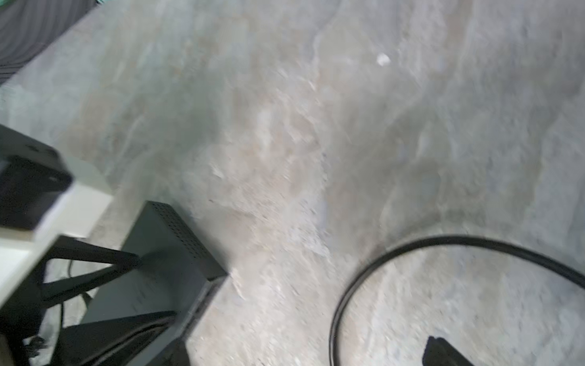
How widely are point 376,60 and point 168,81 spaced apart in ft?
0.747

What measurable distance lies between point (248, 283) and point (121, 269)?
0.363 feet

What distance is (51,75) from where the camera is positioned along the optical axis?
452 mm

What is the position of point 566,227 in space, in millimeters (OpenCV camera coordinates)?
(142, 22, 130)

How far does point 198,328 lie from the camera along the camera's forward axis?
0.227 metres

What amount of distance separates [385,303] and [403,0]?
19.9 centimetres

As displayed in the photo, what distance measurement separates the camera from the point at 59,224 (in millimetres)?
130

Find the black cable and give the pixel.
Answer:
(428, 241)

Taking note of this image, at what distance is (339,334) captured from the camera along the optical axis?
172mm

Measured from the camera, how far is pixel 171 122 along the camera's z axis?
0.295 metres

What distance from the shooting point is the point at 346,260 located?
7.08 inches

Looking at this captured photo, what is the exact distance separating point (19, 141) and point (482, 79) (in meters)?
0.245

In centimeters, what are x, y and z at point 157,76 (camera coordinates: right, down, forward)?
(-15.2, -11.2, 32.1)

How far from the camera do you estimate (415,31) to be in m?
0.189

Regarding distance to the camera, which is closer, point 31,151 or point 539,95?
point 31,151

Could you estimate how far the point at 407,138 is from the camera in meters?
0.177

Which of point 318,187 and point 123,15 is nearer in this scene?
point 318,187

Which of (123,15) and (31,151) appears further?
(123,15)
